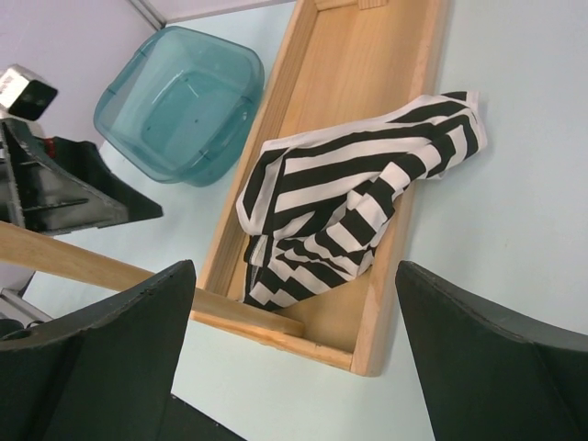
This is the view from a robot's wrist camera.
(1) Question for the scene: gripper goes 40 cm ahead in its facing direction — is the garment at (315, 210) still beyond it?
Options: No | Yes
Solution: No
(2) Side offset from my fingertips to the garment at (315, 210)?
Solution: right 2.0 cm
